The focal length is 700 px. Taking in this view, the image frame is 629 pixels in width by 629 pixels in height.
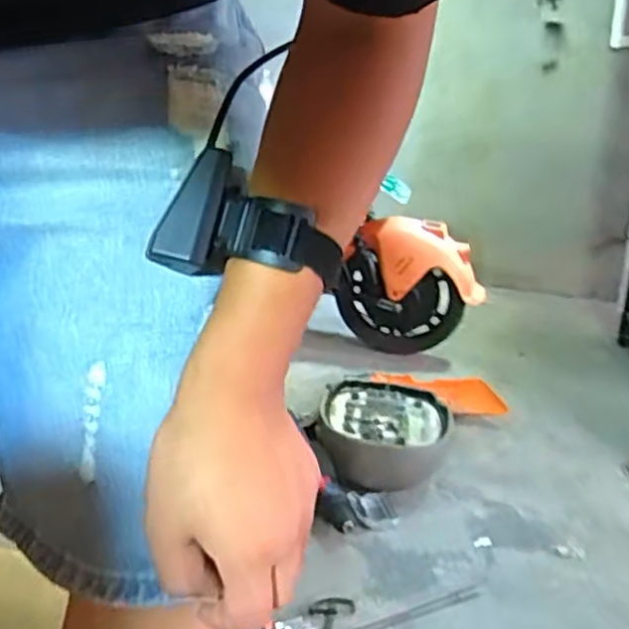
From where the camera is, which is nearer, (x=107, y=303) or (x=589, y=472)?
(x=107, y=303)

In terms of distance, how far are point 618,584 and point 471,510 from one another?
0.257 m

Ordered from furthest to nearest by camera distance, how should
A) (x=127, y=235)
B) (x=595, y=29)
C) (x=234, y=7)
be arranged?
(x=595, y=29)
(x=234, y=7)
(x=127, y=235)

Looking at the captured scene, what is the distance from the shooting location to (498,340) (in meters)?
2.141

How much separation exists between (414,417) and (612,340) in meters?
1.059

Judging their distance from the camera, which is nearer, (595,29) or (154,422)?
(154,422)

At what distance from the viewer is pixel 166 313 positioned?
16.13 inches

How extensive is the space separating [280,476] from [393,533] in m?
0.901

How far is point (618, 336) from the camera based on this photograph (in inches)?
87.36

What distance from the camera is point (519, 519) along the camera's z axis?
128.8 cm

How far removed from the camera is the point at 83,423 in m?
0.414

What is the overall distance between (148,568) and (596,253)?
2383 mm

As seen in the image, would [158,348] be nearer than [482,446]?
Yes

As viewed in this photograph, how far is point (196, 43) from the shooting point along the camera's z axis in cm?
44.3

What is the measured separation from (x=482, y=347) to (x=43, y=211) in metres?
1.888

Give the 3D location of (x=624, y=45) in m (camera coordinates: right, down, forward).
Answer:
(1.081, -0.937, 2.282)

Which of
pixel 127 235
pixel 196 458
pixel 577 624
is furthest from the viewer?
pixel 577 624

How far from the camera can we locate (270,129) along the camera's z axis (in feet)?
1.306

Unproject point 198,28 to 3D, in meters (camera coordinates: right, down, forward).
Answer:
(-0.078, -0.191, 0.449)

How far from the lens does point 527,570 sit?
3.803 feet

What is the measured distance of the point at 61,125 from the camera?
0.408 meters

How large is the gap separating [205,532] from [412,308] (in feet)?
5.207

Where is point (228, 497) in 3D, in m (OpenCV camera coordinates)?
(-0.043, 0.091, 0.376)
